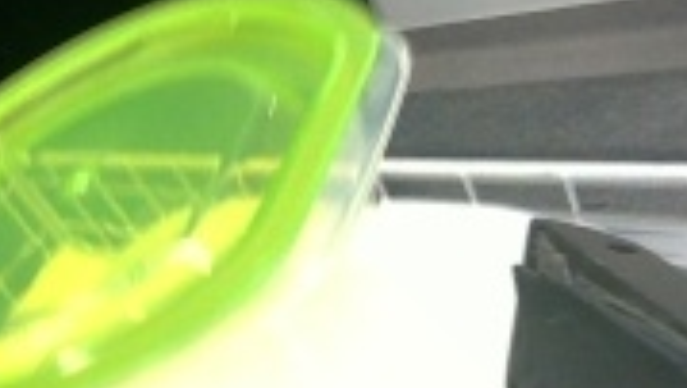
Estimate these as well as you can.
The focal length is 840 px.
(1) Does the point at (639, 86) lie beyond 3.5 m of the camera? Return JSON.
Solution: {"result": false}
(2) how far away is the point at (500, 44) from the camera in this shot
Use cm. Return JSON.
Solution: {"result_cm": 183.9}
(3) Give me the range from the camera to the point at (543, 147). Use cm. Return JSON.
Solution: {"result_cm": 156.6}
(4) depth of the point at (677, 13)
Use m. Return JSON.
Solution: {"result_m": 1.694}
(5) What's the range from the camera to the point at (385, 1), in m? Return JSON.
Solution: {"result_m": 1.874}
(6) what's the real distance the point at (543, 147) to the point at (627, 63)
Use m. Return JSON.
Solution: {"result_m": 0.240}
